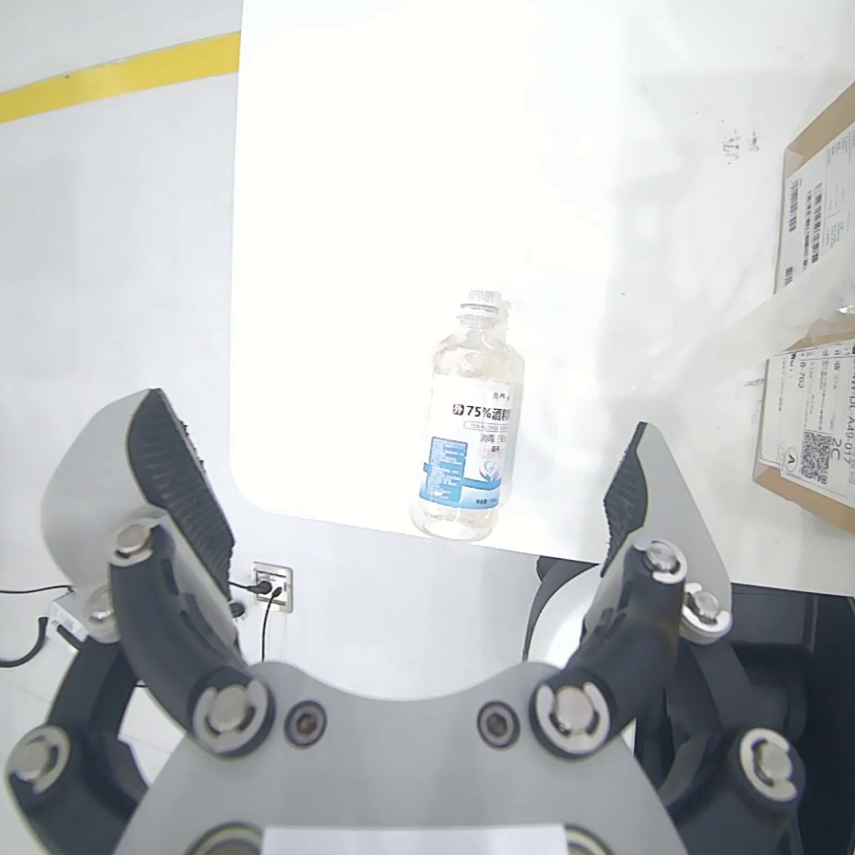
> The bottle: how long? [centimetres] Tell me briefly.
around 17.8 cm
